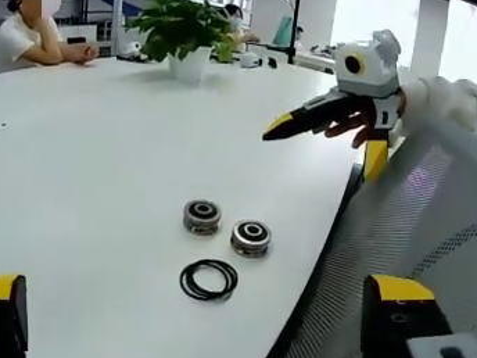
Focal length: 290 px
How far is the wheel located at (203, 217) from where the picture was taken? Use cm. Roughly 31.3 centimeters.
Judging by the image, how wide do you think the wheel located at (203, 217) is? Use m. Roughly 0.039 meters.
